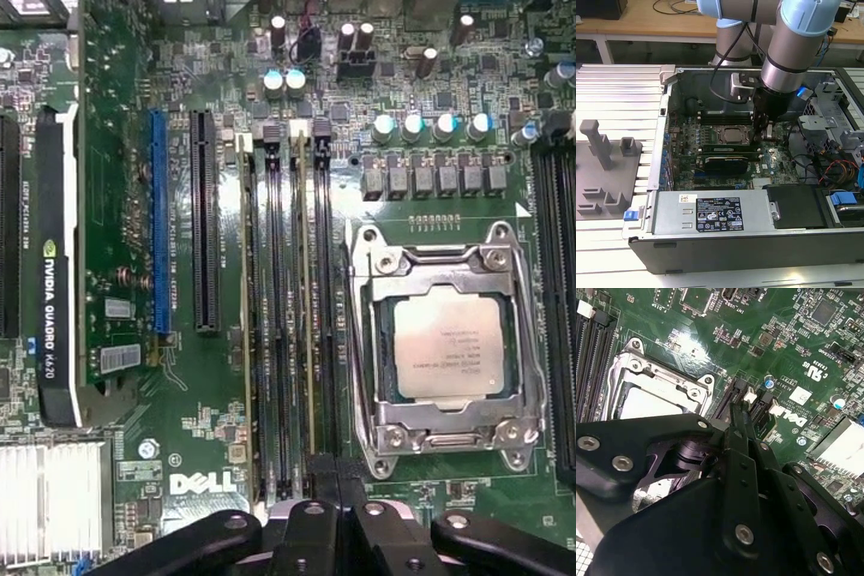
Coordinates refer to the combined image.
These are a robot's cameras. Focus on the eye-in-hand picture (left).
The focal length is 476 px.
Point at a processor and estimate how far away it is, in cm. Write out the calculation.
Location: (445, 348)
Edge pixels: (449, 286), (449, 399)
Span in pixels = 399 − 286 = 113 px
True span ≈ 4.5 cm
Depth = focal length × true span ÷ span in pixels = 476 × 4.5 ÷ 113 = 19.0 cm
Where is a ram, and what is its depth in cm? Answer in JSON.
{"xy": [307, 301], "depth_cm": 19.5}
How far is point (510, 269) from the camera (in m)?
0.194
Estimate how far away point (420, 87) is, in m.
0.205
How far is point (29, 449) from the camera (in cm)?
18.1
